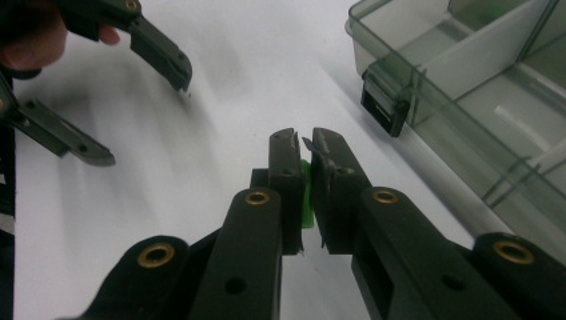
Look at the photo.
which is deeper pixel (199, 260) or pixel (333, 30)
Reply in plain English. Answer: Pixel (333, 30).
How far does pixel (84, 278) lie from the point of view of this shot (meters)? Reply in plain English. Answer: The camera is 0.164 m from pixel (84, 278).
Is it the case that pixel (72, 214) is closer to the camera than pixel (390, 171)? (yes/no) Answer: No.
